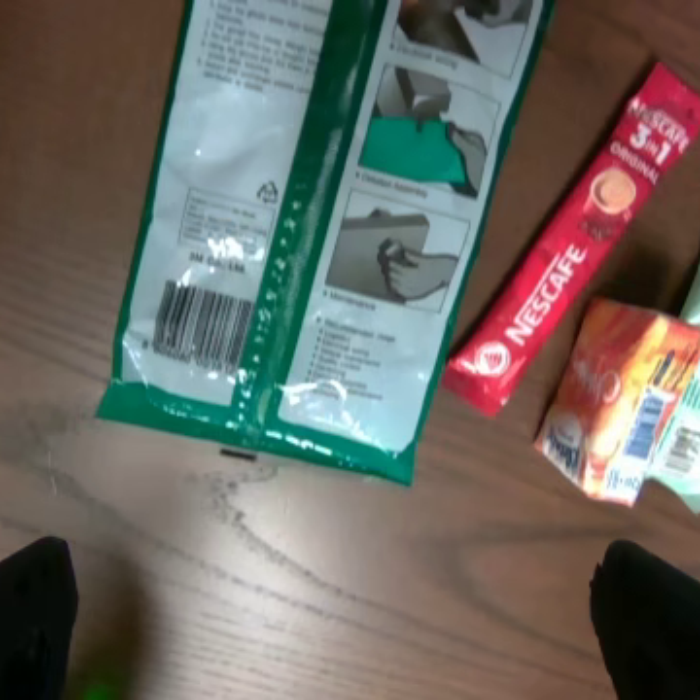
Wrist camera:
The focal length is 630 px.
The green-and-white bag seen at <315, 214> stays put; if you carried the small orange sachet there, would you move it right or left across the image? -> left
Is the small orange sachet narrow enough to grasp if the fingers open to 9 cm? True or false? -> true
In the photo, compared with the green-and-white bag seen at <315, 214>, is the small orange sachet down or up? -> down
